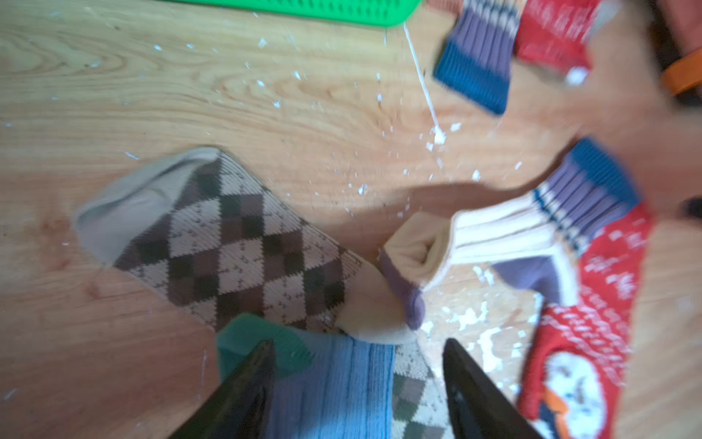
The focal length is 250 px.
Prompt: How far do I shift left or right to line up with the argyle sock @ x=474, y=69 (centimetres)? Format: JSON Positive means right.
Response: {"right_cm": 11}

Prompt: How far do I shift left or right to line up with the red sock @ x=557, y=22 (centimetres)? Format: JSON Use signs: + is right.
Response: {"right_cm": 22}

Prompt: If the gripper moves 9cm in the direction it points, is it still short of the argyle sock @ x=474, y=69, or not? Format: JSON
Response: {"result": true}

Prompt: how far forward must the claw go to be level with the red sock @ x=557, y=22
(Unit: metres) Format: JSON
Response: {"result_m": 0.26}

